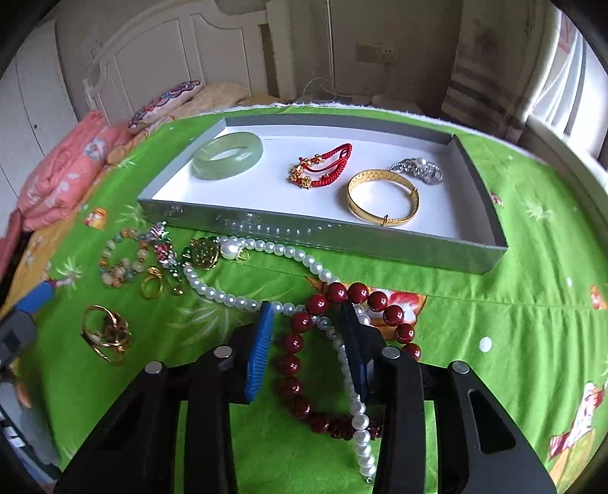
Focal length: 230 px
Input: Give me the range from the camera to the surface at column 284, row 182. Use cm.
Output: 20.2 cm
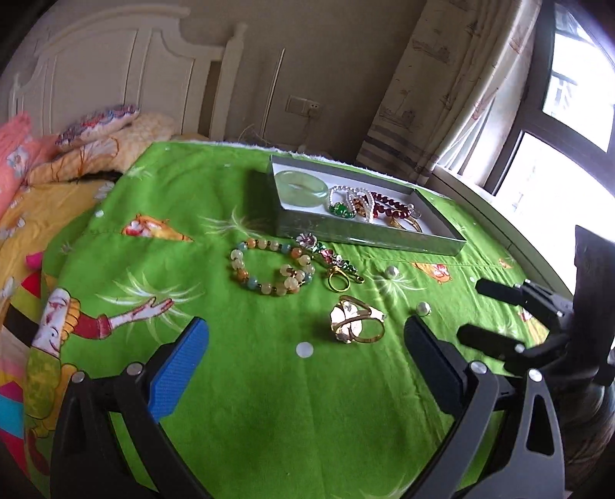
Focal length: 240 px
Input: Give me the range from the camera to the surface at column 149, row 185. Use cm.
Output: 24.1 cm
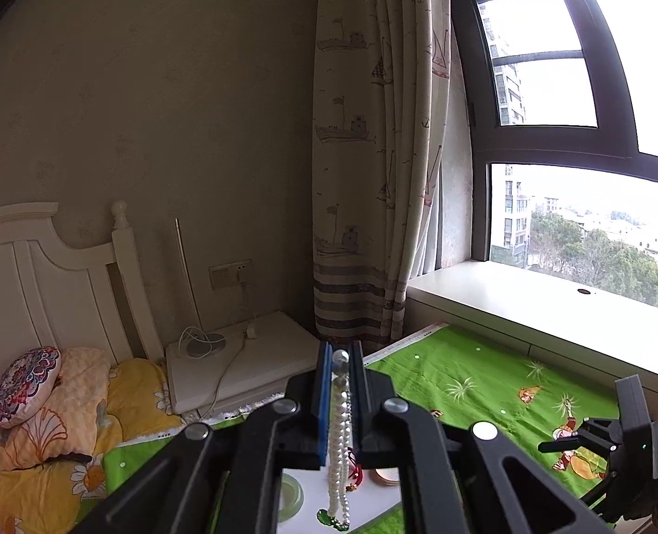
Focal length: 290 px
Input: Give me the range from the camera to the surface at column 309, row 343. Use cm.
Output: 93.3 cm
